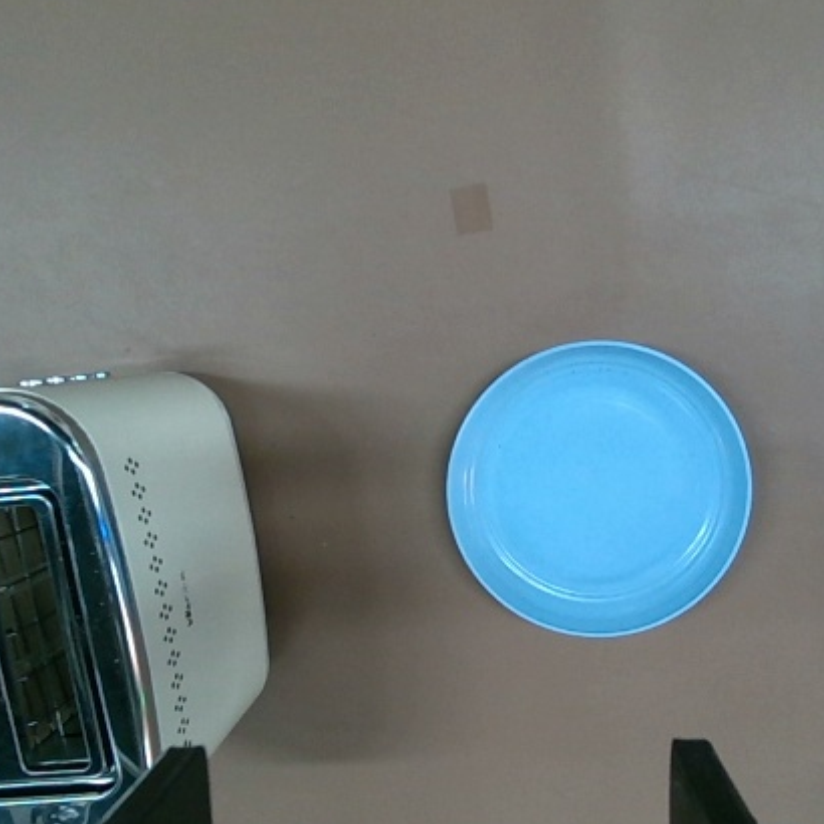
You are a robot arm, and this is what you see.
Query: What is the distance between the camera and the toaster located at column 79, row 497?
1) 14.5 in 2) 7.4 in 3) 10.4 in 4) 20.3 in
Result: 1
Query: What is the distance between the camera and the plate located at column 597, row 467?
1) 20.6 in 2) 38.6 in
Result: 1
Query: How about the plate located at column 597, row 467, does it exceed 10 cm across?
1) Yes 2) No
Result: 1
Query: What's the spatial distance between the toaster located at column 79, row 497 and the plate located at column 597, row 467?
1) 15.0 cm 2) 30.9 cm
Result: 2
